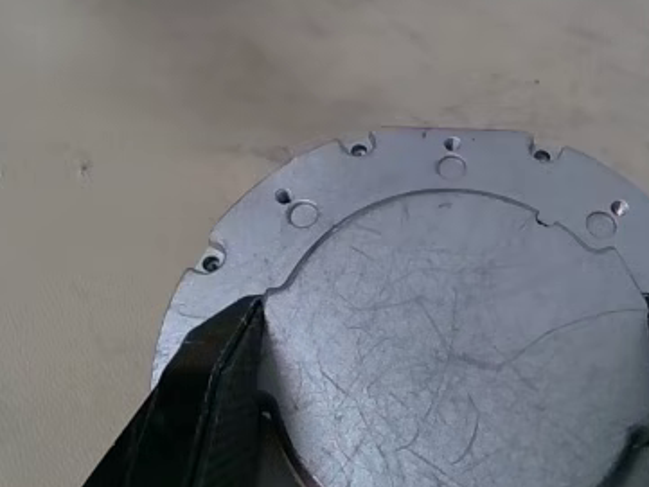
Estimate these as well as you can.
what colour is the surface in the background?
it's a beige or tan colour.
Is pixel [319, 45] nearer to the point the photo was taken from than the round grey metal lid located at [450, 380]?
no
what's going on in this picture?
a scratched, round metal plate with holes around its rim sits on a plain surface, with a dark gripper finger reaching in over it.
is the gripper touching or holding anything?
looks like it's at a round metal plate
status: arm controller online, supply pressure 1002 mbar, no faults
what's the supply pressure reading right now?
1002 mbar
